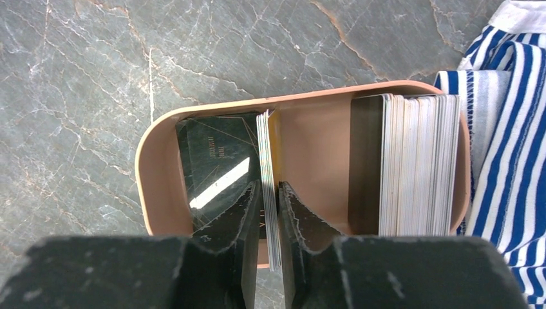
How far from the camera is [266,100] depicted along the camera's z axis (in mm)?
152

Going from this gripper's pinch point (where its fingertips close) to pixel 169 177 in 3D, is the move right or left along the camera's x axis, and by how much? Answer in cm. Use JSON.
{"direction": "left", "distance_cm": 6.9}

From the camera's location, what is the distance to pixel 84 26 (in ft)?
0.636

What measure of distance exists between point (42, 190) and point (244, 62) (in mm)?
186

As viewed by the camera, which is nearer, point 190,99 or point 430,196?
point 430,196

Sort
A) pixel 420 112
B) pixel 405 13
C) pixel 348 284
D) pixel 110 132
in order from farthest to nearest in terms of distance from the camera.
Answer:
pixel 110 132
pixel 405 13
pixel 420 112
pixel 348 284

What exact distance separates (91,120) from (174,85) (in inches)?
2.73

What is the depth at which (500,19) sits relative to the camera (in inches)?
6.32

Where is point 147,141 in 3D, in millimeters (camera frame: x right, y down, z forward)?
(-73, -8, 163)

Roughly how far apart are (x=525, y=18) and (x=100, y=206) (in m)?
0.307

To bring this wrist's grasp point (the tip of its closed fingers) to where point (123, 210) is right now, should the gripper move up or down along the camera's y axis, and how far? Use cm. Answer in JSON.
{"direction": "down", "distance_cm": 2.6}

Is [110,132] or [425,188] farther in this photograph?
[110,132]

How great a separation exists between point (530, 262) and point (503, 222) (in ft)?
0.130

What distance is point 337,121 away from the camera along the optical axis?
192 millimetres

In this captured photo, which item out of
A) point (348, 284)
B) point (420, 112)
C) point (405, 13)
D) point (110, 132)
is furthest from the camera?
point (110, 132)

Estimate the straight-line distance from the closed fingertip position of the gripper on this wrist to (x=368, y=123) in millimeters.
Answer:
66

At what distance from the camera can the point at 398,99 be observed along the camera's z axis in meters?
0.134

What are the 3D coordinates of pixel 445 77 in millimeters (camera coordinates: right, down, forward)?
(102, -45, 161)

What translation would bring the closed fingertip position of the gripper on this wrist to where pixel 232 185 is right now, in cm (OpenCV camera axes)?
(-2.5, 0.4, 4.1)

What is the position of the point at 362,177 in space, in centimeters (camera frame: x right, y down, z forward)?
(5.5, 1.4, 16.9)

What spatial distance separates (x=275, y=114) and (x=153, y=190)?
8.9 centimetres

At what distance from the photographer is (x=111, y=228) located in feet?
0.714

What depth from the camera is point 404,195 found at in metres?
0.141

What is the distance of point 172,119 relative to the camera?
0.548 ft

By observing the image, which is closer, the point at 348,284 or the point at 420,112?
the point at 348,284

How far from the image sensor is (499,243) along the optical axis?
6.34 inches

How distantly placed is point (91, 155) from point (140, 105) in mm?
55
